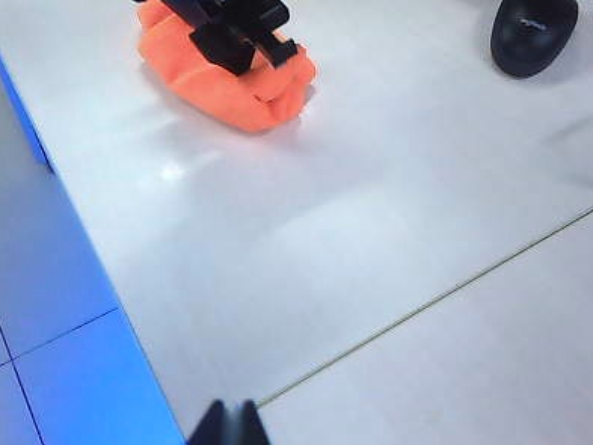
fingertip-to-rag located at (x=242, y=94) distance (cm): 38.9
